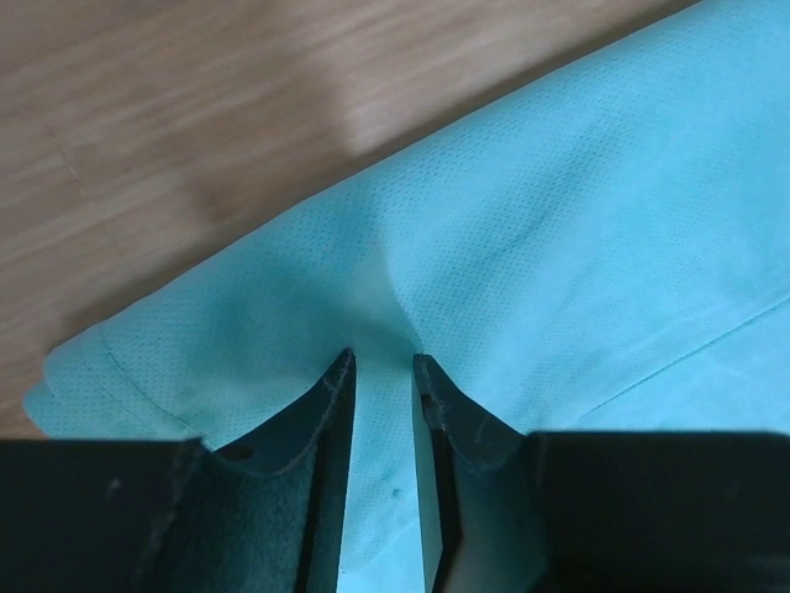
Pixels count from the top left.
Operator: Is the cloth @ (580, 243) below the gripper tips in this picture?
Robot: No.
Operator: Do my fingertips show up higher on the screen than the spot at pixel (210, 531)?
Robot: Yes.
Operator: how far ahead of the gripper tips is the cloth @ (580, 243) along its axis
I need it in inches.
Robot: Estimated 0.9 inches.
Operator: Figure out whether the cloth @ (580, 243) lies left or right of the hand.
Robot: Pretty sure it's right.
